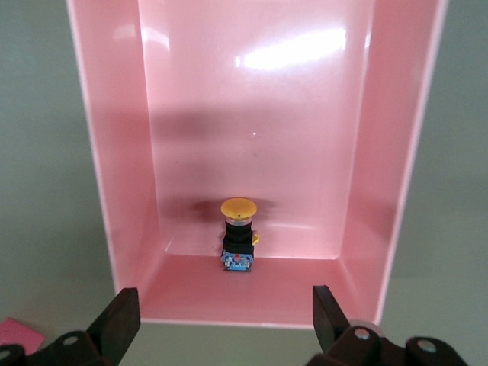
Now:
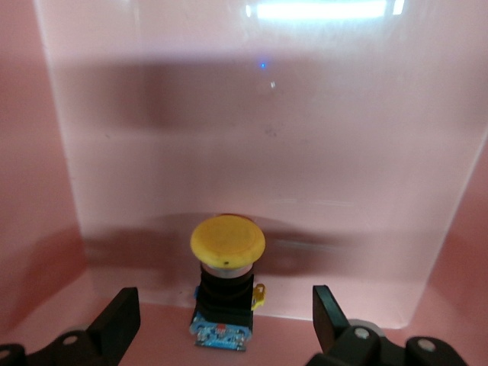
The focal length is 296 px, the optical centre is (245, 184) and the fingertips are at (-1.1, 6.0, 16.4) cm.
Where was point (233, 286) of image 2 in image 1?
[243, 231]
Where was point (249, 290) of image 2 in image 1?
[251, 233]
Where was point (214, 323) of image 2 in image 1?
[233, 254]
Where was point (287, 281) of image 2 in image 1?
[270, 233]
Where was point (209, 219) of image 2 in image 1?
[227, 200]
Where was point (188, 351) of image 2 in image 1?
[220, 274]
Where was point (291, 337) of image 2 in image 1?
[275, 265]
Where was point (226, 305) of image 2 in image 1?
[239, 242]
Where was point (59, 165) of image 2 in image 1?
[149, 169]
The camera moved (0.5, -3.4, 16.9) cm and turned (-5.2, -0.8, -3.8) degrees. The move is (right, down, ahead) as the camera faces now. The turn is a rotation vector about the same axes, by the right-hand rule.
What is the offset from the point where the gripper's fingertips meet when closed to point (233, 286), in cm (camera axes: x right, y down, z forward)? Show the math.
Same point in image 1: (243, 231)
Lens distortion: small
Without the rotation = (243, 231) rotated by (5.2, 0.8, 3.8) degrees = (245, 204)
Disparity in y = 204 - 286 = -82 px
Pixels from centre = 204 - 184 = 20 px
Depth = (focal length * move down - pixels from centre * move ahead) / disparity = (296 * (-3.4) - 20 * 16.9) / (-82) = (-1006.4 - 338) / (-82) = -1344.4 / (-82) = 16.4 cm
Right of the camera = (x - centre x) * depth / focal length = (233 - 245) * 16.4 / 296 = -0.7 cm
Down from the camera = (y - centre y) * depth / focal length = (286 - 184) * 16.4 / 296 = 5.7 cm
Offset = (right, down, depth) - fingertips = (-0.7, 5.7, 16.4) - (-1.1, 6.0, 16.4) = (0.4, -0.3, 0.0) cm
Between the fingers? yes
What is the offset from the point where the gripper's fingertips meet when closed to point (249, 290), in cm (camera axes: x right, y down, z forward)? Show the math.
Same point in image 1: (251, 233)
Lens distortion: small
Without the rotation = (251, 233) rotated by (5.2, 0.8, 3.8) degrees = (253, 206)
Disparity in y = 206 - 290 = -84 px
Pixels from centre = 206 - 184 = 22 px
Depth = (focal length * move down - pixels from centre * move ahead) / disparity = (296 * (-3.4) - 22 * 16.9) / (-84) = (-1006.4 - 371.8) / (-84) = -1378.2 / (-84) = 16.4 cm
Right of the camera = (x - centre x) * depth / focal length = (249 - 245) * 16.4 / 296 = 0.2 cm
Down from the camera = (y - centre y) * depth / focal length = (290 - 184) * 16.4 / 296 = 5.9 cm
Offset = (right, down, depth) - fingertips = (0.2, 5.9, 16.4) - (-1.1, 6.0, 16.4) = (1.3, -0.1, 0.0) cm
Between the fingers? yes
